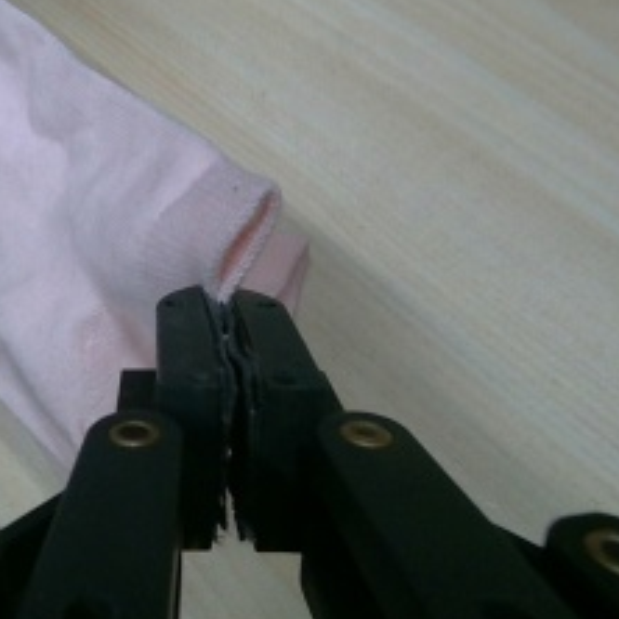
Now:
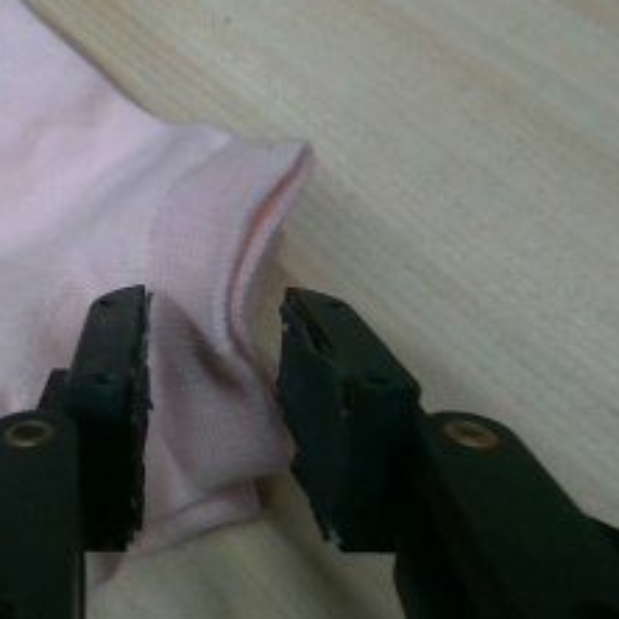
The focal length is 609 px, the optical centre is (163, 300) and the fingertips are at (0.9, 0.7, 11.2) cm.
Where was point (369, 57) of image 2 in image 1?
[372, 123]
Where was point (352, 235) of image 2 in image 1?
[362, 256]
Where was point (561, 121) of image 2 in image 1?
[514, 172]
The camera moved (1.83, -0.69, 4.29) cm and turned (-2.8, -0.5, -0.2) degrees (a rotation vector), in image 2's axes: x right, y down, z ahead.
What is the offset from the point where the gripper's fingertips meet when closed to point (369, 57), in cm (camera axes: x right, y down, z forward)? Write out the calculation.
Same point in image 1: (372, 123)
Lens distortion: small
With the camera's turn undone = (372, 123) rotated by (2.8, 0.5, 0.2) degrees = (382, 90)
Shift in y = 90 - 57 = 33 px
Pixels from centre = 90 - 300 = -210 px
Depth = (focal length * move down - pixels from centre * move ahead) / shift = (609 * (-0.69) - (-210) * 4.29) / 33 = (-420.21 - (-900.9)) / 33 = 480.69 / 33 = 14.6 cm
Right of the camera = (x - centre x) * depth / focal length = (369 - 163) * 14.6 / 609 = 4.9 cm
Down from the camera = (y - centre y) * depth / focal length = (57 - 300) * 14.6 / 609 = -5.8 cm
From the fingertips = (right, down, depth) - fingertips = (4.9, -5.8, 14.6) - (0.9, 0.7, 11.2) = (4.0, -6.5, 3.4) cm
Between the fingers? no
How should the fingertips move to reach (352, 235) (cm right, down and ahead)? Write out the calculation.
Same point in image 1: (362, 256)
Lens distortion: small
With the camera's turn undone = (362, 256) rotated by (2.8, 0.5, 0.2) degrees = (369, 226)
Shift in x = 369 - 352 = 17 px
Pixels from centre = 369 - 163 = 206 px
Depth = (focal length * move right - pixels from centre * move ahead) / shift = (609 * 1.83 - 206 * 4.29) / 17 = (1114.47 - 883.74) / 17 = 230.73 / 17 = 13.6 cm
Right of the camera = (x - centre x) * depth / focal length = (352 - 163) * 13.6 / 609 = 4.2 cm
Down from the camera = (y - centre y) * depth / focal length = (235 - 300) * 13.6 / 609 = -1.5 cm
From the fingertips = (right, down, depth) - fingertips = (4.2, -1.5, 13.6) - (0.9, 0.7, 11.2) = (3.3, -2.2, 2.4) cm
Between the fingers? no
